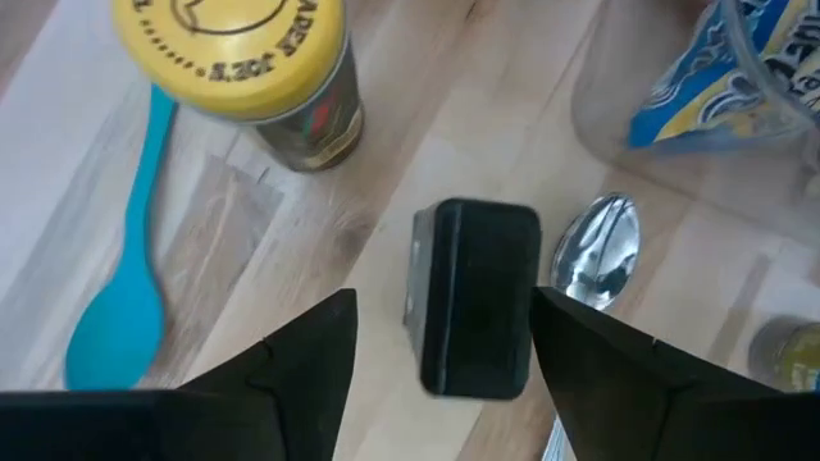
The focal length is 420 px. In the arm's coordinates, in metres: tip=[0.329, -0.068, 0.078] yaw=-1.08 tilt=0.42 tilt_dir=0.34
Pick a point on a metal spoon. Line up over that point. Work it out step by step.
Metal spoon: pixel (598, 245)
Where the gripper would land: (447, 304)
Offset right in the picture ≈ 0.077 m
Offset up in the picture ≈ 0.018 m
Picture right, in the arm's axes = (cos(yaw), sin(yaw)) = (cos(-1.08), sin(-1.08)) = (0.471, -0.882)
Picture up, in the arm's axes = (-sin(yaw), cos(yaw)) = (0.882, 0.471)
Move = offset right × picture right + offset up × picture up = 0.077 × (0.471, -0.882) + 0.018 × (0.882, 0.471) = (0.052, -0.059) m
New position = tip + move = (0.329, -0.068) + (0.052, -0.059) = (0.381, -0.127) m
Length of the move = √(0.052² + (-0.059)²) = 0.079 m
Already lined up (within 0.02 m)? 0.079 ≥ 0.02, so no
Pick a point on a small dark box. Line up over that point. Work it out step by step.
Small dark box: pixel (477, 237)
Where the gripper would land: (447, 304)
Offset right in the picture ≈ 0.009 m
Offset up in the picture ≈ 0.018 m
Picture right, in the arm's axes = (cos(yaw), sin(yaw)) = (cos(-1.08), sin(-1.08)) = (0.471, -0.882)
Picture up, in the arm's axes = (-sin(yaw), cos(yaw)) = (0.882, 0.471)
Move = offset right × picture right + offset up × picture up = 0.009 × (0.471, -0.882) + 0.018 × (0.882, 0.471) = (0.020, 0.001) m
New position = tip + move = (0.329, -0.068) + (0.020, 0.001) = (0.349, -0.067) m
Length of the move = √(0.020² + 0.001²) = 0.02002 m
Already lined up (within 0.02 m)? 0.02002 ≥ 0.02, so no
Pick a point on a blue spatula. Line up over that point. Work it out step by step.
Blue spatula: pixel (118, 333)
Where the gripper would land: (447, 304)
Offset right in the picture ≈ -0.134 m
Offset up in the picture ≈ -0.020 m
Picture right, in the arm's axes = (cos(yaw), sin(yaw)) = (cos(-1.08), sin(-1.08)) = (0.471, -0.882)
Picture up, in the arm's axes = (-sin(yaw), cos(yaw)) = (0.882, 0.471)
Move = offset right × picture right + offset up × picture up = -0.134 × (0.471, -0.882) + (-0.020) × (0.882, 0.471) = (-0.081, 0.109) m
New position = tip + move = (0.329, -0.068) + (-0.081, 0.109) = (0.248, 0.041) m
Length of the move = √((-0.081)² + 0.109²) = 0.136 m
Already lined up (within 0.02 m)? 0.136 ≥ 0.02, so no
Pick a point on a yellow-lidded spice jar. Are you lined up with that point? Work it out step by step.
Yellow-lidded spice jar: pixel (249, 58)
Where the gripper would land: (447, 304)
Offset right in the picture ≈ -0.046 m
Offset up in the picture ≈ 0.054 m
Picture right, in the arm's axes = (cos(yaw), sin(yaw)) = (cos(-1.08), sin(-1.08)) = (0.471, -0.882)
Picture up, in the arm's axes = (-sin(yaw), cos(yaw)) = (0.882, 0.471)
Move = offset right × picture right + offset up × picture up = -0.046 × (0.471, -0.882) + 0.054 × (0.882, 0.471) = (0.026, 0.066) m
New position = tip + move = (0.329, -0.068) + (0.026, 0.066) = (0.355, -0.002) m
Length of the move = √(0.026² + 0.066²) = 0.071 m
Lined up (within 0.02 m)? 0.071 ≥ 0.02, so no
